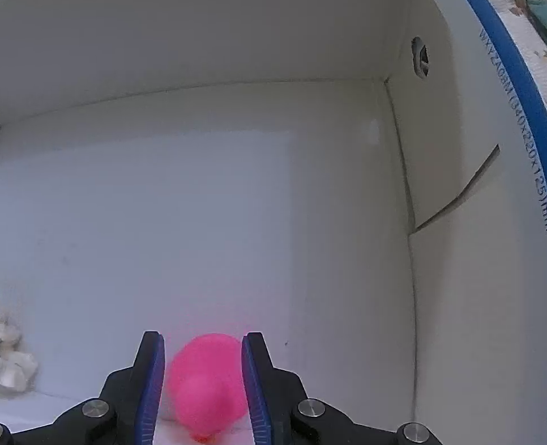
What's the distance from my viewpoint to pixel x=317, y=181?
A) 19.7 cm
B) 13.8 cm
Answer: A
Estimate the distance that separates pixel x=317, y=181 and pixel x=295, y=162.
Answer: 1.7 cm.
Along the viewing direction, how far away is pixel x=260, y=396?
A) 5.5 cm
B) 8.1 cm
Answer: B
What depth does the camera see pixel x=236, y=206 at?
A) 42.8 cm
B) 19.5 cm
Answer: B
